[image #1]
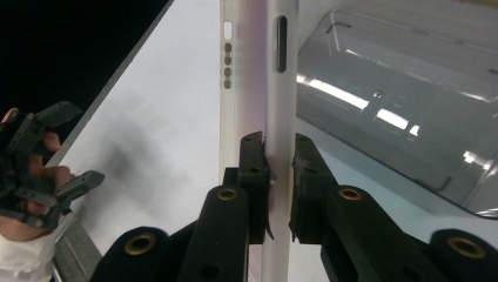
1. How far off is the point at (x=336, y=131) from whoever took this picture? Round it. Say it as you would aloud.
twenty-eight centimetres
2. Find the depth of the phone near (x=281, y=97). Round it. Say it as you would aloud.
eight centimetres
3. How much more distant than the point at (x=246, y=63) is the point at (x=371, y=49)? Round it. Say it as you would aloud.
twelve centimetres
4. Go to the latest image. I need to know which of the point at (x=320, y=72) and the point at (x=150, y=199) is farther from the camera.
the point at (x=150, y=199)
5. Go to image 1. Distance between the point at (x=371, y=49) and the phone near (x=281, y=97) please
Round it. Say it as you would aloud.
twenty-six centimetres
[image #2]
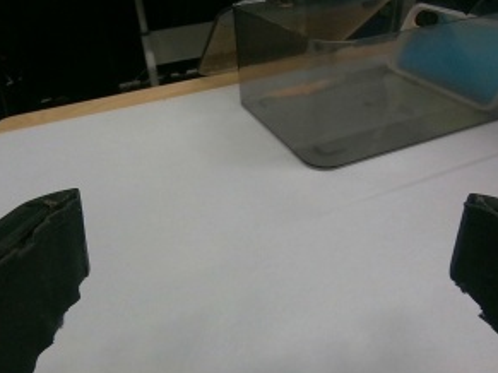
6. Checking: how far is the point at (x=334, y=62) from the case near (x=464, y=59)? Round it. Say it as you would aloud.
twelve centimetres
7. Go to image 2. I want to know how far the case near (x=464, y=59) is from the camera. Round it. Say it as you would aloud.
twenty-nine centimetres
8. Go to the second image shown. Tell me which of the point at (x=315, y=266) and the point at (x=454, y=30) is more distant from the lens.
the point at (x=454, y=30)
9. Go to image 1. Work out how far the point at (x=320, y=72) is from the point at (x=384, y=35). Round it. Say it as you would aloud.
eight centimetres
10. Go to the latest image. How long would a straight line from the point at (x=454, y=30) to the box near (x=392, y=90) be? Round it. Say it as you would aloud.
six centimetres
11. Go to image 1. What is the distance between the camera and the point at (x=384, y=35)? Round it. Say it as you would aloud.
twenty-nine centimetres
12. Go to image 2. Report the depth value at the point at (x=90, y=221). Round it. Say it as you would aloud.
twenty-six centimetres
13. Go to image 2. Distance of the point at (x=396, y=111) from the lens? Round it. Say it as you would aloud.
twenty-nine centimetres
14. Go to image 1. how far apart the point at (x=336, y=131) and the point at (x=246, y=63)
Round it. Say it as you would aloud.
fifteen centimetres
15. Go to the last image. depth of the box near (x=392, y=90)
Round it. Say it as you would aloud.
twenty-eight centimetres
